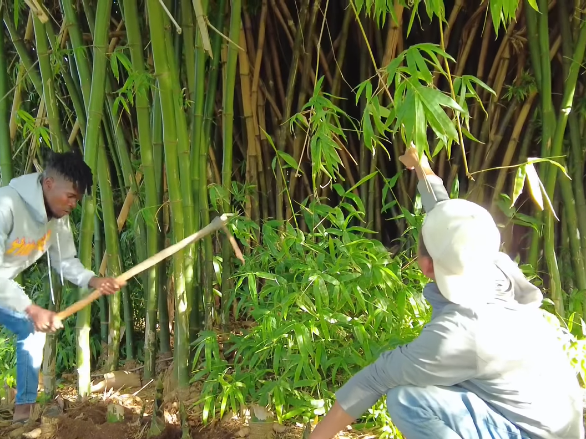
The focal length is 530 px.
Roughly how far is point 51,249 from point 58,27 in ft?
3.03

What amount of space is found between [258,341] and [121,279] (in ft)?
1.52

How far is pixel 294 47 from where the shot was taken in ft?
6.78

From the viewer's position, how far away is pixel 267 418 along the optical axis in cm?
159

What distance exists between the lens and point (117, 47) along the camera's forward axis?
178 cm

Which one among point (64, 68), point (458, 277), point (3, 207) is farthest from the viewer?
point (64, 68)

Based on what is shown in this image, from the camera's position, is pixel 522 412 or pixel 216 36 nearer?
pixel 522 412

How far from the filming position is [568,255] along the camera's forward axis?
2.21 m

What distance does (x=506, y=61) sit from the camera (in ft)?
6.70

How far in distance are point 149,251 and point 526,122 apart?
1554 millimetres

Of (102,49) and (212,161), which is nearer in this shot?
(102,49)

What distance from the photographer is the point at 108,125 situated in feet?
6.76

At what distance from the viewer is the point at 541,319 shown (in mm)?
1171

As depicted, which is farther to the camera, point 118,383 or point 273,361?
point 118,383

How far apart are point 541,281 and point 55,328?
1.79 meters

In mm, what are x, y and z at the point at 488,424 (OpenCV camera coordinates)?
(397, 418, 1111)

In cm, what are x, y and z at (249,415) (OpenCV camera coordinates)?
(-14, 61, 166)

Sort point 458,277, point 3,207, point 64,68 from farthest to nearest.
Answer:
point 64,68 > point 3,207 > point 458,277

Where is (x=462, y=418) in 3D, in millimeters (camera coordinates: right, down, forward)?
(345, 407, 1113)

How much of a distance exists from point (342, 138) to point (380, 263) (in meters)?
0.67

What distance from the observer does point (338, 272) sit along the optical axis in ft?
5.55

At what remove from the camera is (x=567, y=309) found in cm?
209

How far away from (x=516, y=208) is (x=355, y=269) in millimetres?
787
